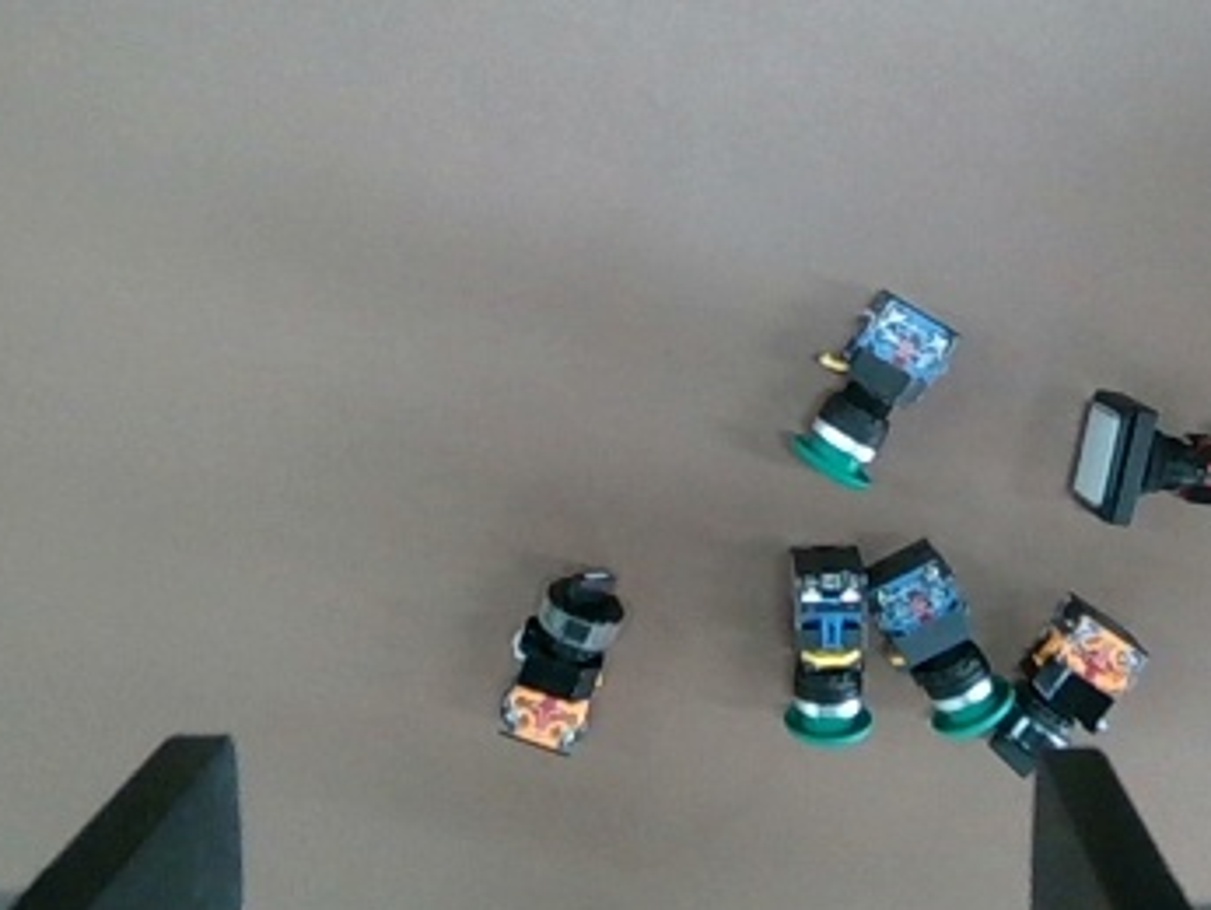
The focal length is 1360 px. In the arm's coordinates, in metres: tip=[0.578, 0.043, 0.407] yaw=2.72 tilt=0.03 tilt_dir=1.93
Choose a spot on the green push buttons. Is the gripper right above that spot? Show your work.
Green push buttons: at (852, 610)
Spot straight below the gripper: (687, 298)
Offset right in the image ~ 0.065 m
Offset up in the image ~ -0.126 m
Image right, in the arm's axes = (cos(yaw), sin(yaw)) = (cos(2.72), sin(2.72)) = (-0.912, 0.409)
Image up, in the arm's axes = (-sin(yaw), cos(yaw)) = (-0.409, -0.912)
Move = offset right * image right + offset up * image up = 0.065 * (-0.912, 0.409) + (-0.126) * (-0.409, -0.912) = (-0.008, 0.141) m
New position = tip + move = (0.578, 0.043) + (-0.008, 0.141) = (0.570, 0.184) m
Distance to move = sqrt((-0.008)**2 + 0.141**2) = 0.141 m
Lined up (within 0.02 m)? 0.141 >= 0.02, so no
